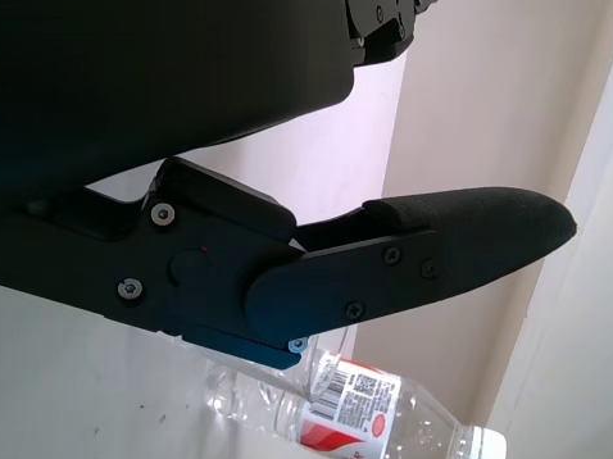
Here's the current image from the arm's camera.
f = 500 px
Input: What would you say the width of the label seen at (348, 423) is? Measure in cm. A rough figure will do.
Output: I'd put it at 4 cm.
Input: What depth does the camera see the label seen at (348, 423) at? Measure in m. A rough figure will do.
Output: The label seen at (348, 423) sits about 0.24 m away.
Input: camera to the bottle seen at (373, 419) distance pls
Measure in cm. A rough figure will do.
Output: Depth: 24 cm.
